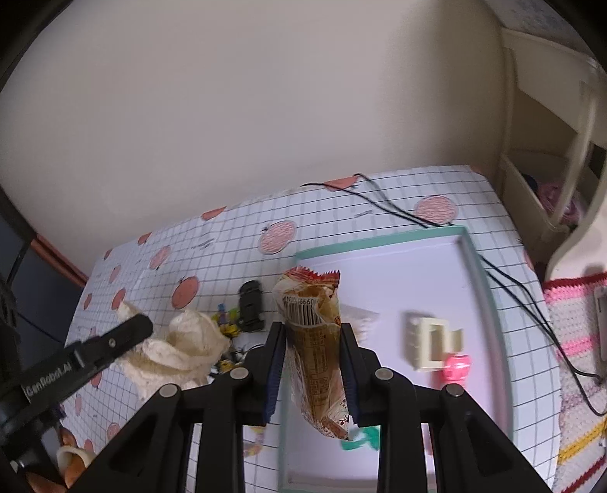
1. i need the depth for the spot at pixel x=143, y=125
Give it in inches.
15
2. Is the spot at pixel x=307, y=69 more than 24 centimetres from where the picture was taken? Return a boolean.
true
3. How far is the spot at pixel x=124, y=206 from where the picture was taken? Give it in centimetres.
57
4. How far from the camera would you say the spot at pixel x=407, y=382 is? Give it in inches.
3
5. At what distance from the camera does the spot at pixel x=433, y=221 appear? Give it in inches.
12
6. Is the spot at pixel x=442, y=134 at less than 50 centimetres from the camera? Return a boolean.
true
